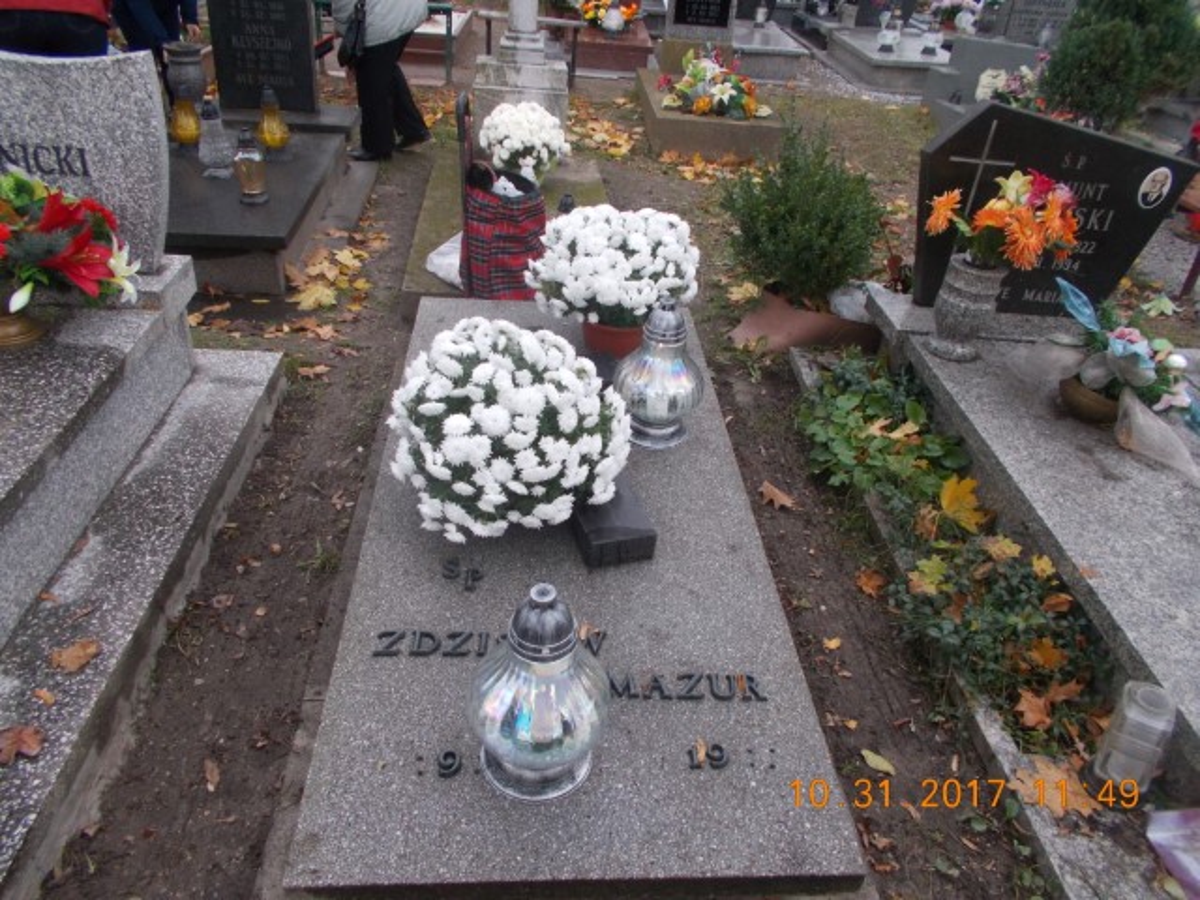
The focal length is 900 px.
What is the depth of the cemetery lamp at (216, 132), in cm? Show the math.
Endpoints: (215, 99), (211, 177)
True size ≈ 32.2 cm
Size in the image = √((215 − 211)² + (177 − 99)²) = 78 px
Distance = focal length × true size / size in the image = 900 × 32.2 / 78 = 371.5 cm
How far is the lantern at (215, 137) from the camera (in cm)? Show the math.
Endpoints: (214, 98), (210, 177)
True size ≈ 32.4 cm
Size in the image = √((214 − 210)² + (177 − 98)²) = 79 px
Distance = focal length × true size / size in the image = 900 × 32.4 / 79 = 369.1 cm
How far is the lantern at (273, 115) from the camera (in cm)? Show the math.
Endpoints: (264, 86), (282, 149)
True size ≈ 28.6 cm
Size in the image = √((282 − 264)² + (149 − 86)²) = 66 px
Distance = focal length × true size / size in the image = 900 × 28.6 / 66 = 390.0 cm
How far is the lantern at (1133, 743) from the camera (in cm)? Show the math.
Endpoints: (1155, 684), (1118, 787)
True size ≈ 19.3 cm
Size in the image = √((1155 − 1118)² + (787 − 684)²) = 109 px
Distance = focal length × true size / size in the image = 900 × 19.3 / 109 = 159.4 cm
